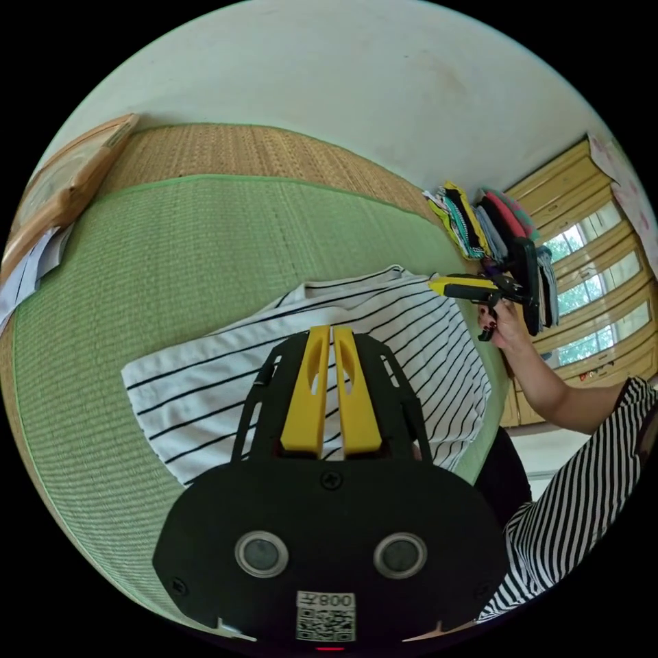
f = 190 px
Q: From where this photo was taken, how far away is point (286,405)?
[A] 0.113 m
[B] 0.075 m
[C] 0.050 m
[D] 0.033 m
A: B
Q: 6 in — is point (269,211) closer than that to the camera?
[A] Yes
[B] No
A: B
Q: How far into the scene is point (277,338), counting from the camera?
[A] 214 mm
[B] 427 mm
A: A
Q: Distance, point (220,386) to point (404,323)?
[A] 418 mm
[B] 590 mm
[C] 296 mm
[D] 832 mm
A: C
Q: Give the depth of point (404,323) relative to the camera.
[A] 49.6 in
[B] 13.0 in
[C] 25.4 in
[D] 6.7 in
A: B
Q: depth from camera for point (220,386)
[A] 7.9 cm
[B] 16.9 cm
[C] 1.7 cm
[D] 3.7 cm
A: B
